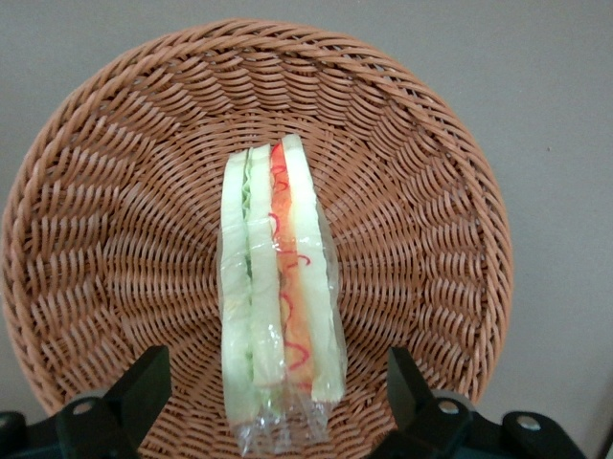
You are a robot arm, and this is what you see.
<question>In the camera view, which horizontal direction from the basket at (116,192) is the gripper in?</question>
<answer>Right</answer>
<question>What horizontal direction, left or right, takes the sandwich at (278,295) to the basket at (116,192) in this picture?</question>
<answer>Left</answer>
<question>To drag the sandwich at (278,295) across to the basket at (116,192), does it go up or down in the image?</question>
<answer>Up</answer>
<question>moving the gripper 0.04 m forward: do the fingertips end up short of the basket at (116,192)?</question>
<answer>Yes</answer>
<question>To end up at the basket at (116,192), does the sandwich at (278,295) have to move farther from the camera or closer to it?</question>
<answer>Farther</answer>
